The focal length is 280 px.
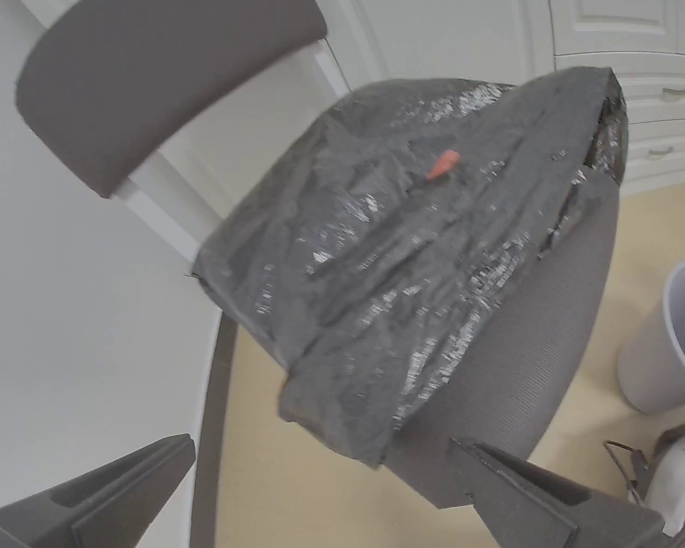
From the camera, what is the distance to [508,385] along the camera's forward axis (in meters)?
0.149

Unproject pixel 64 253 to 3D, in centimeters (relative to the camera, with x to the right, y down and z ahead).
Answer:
(-58.5, -6.1, 42.4)

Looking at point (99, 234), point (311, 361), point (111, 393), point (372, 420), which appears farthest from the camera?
point (99, 234)

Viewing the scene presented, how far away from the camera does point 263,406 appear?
0.696 m

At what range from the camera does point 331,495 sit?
0.499 metres

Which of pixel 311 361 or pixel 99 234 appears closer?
pixel 311 361

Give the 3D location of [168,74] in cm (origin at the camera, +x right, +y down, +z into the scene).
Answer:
(-17.8, -21.9, 23.0)

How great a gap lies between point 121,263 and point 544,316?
78.6 cm

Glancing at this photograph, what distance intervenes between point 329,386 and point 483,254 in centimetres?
10.0

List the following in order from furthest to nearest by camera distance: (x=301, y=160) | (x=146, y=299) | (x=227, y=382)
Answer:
(x=227, y=382) > (x=146, y=299) > (x=301, y=160)

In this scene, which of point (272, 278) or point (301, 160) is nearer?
point (272, 278)

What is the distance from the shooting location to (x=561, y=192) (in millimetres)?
130

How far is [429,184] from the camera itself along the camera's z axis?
197mm

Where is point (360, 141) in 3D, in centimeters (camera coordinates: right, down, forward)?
(2.0, -13.9, 27.9)

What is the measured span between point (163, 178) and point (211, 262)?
0.418 metres

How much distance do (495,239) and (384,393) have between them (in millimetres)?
93

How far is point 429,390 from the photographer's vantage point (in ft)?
0.366

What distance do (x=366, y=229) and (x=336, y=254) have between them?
0.027 meters

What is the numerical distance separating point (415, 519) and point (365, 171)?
610 millimetres

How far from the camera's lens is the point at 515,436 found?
0.134 metres

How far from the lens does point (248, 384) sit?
0.759m

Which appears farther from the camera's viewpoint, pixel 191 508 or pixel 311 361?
pixel 191 508

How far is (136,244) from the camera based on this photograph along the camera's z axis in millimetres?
621
